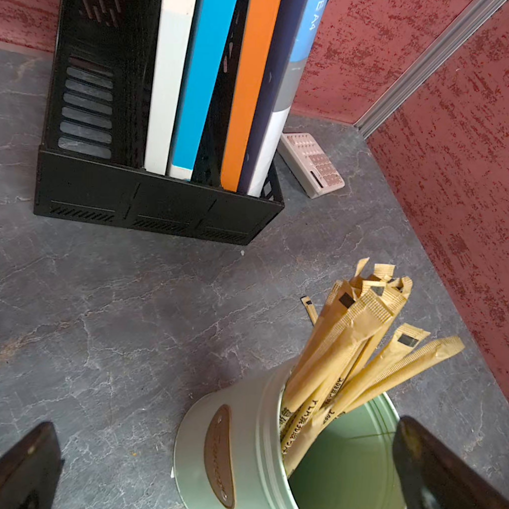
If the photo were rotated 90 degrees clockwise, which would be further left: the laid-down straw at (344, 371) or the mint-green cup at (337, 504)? The mint-green cup
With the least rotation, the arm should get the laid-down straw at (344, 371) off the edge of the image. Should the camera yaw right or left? Left
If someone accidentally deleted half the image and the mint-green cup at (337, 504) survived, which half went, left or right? Left
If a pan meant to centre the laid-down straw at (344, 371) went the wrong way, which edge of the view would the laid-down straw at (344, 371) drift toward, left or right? Right
